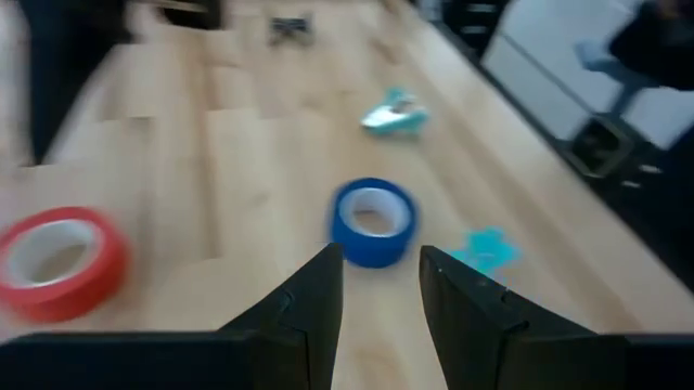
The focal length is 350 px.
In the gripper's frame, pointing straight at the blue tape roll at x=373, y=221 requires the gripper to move down.
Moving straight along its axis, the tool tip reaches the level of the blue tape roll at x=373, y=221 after 15 cm.
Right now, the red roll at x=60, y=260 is 22 cm from the gripper tips.
